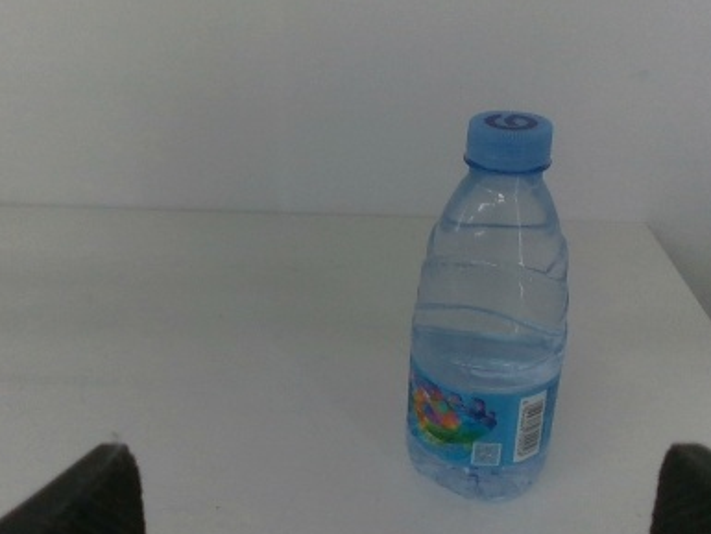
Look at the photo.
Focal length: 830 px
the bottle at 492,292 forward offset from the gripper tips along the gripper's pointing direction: 20.5 cm
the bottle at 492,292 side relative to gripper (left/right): Right
